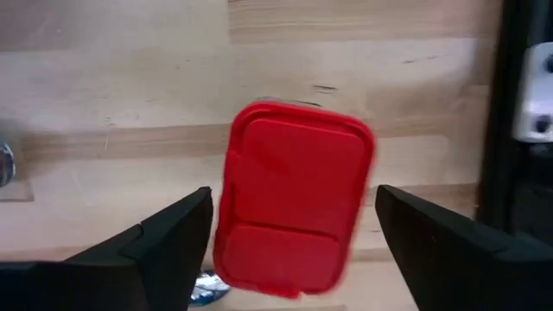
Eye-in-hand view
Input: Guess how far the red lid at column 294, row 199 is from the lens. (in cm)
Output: Roughly 9 cm
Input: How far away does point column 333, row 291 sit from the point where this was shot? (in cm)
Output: Roughly 19 cm
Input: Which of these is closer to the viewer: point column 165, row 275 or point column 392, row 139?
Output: Point column 165, row 275
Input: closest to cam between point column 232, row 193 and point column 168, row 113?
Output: Point column 232, row 193
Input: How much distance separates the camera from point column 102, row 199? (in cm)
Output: Roughly 18 cm
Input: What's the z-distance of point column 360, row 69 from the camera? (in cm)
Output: Roughly 16 cm
